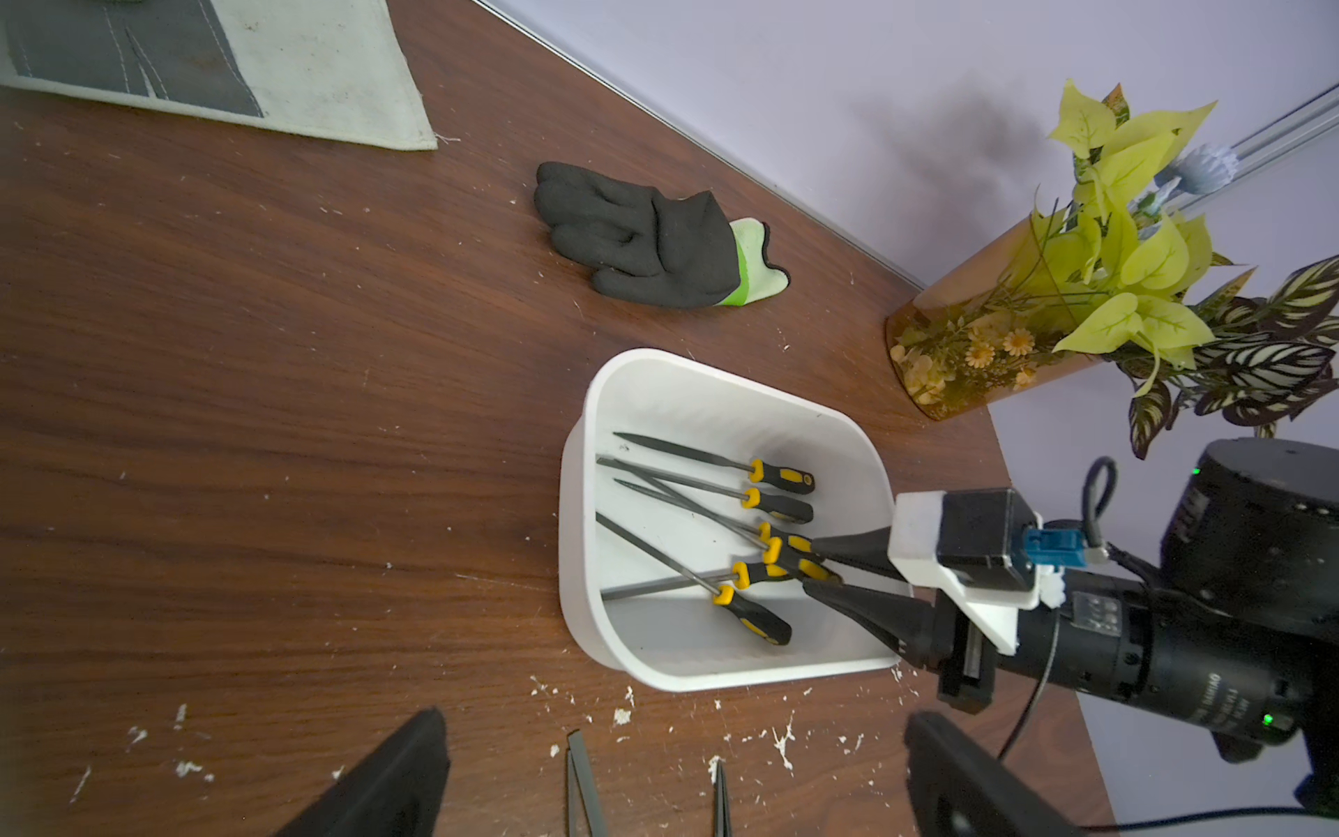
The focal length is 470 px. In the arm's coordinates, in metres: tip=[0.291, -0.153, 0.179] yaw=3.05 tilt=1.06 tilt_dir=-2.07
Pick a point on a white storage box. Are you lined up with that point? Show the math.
White storage box: pixel (676, 640)
Spot straight below the gripper: (466, 711)
Error right in the image ≈ 0.113 m
Error up in the image ≈ 0.034 m
Image right, in the arm's axes = (cos(yaw), sin(yaw)) = (cos(3.05), sin(3.05)) = (-0.996, 0.091)
Image up, in the arm's axes = (-sin(yaw), cos(yaw)) = (-0.091, -0.996)
Move = error right × image right + error up × image up = 0.113 × (-0.996, 0.091) + 0.034 × (-0.091, -0.996) = (-0.116, -0.024) m
Goal = tip + move = (0.291, -0.153) + (-0.116, -0.024) = (0.175, -0.177) m
Distance to move = √((-0.116)² + (-0.024)²) = 0.118 m
Lined up (within 0.02 m)? 0.118 ≥ 0.02, so no
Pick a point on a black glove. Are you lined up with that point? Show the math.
Black glove: pixel (657, 245)
Spot straight below the gripper: (466, 711)
Error right in the image ≈ 0.083 m
Error up in the image ≈ 0.305 m
Image right, in the arm's axes = (cos(yaw), sin(yaw)) = (cos(3.05), sin(3.05)) = (-0.996, 0.091)
Image up, in the arm's axes = (-sin(yaw), cos(yaw)) = (-0.091, -0.996)
Move = error right × image right + error up × image up = 0.083 × (-0.996, 0.091) + 0.305 × (-0.091, -0.996) = (-0.110, -0.296) m
Goal = tip + move = (0.291, -0.153) + (-0.110, -0.296) = (0.181, -0.449) m
Distance to move = √((-0.110)² + (-0.296)²) = 0.316 m
Lined up (within 0.02 m)? 0.316 ≥ 0.02, so no
